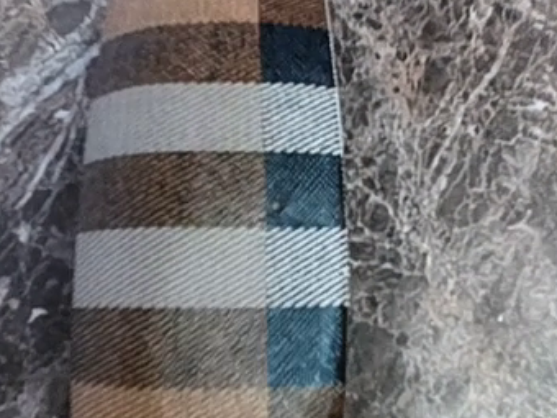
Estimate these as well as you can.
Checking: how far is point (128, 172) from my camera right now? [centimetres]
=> 11.7
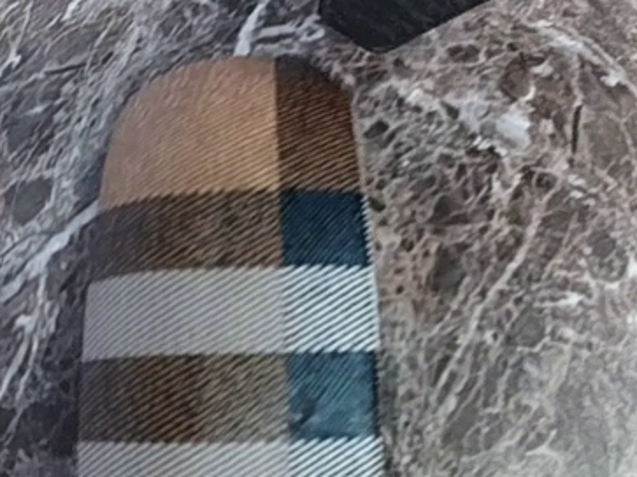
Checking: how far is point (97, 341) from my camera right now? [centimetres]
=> 12.3
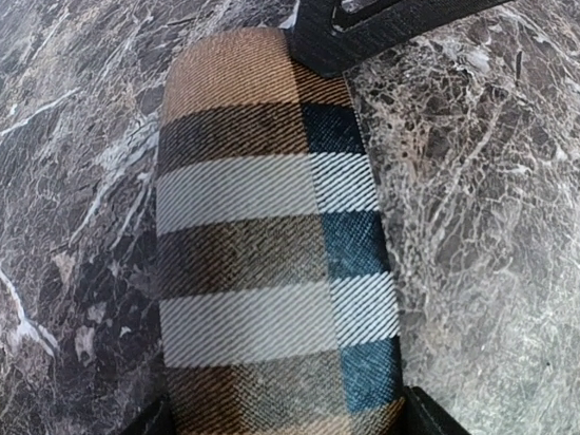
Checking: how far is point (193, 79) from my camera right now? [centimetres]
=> 10.2
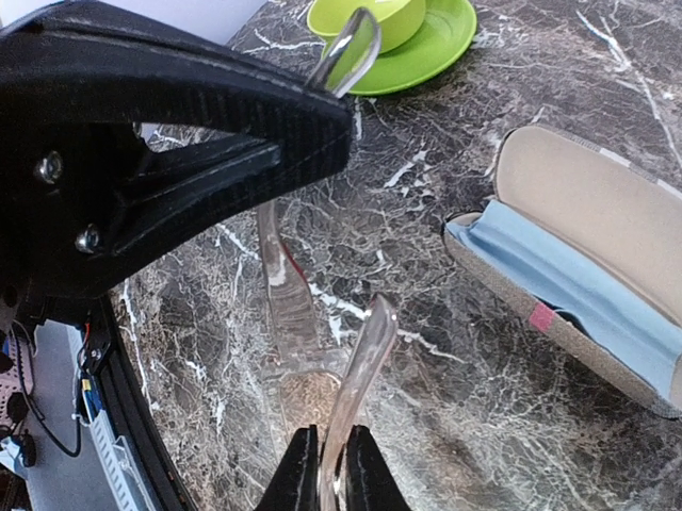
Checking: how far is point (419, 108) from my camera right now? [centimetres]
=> 26.3
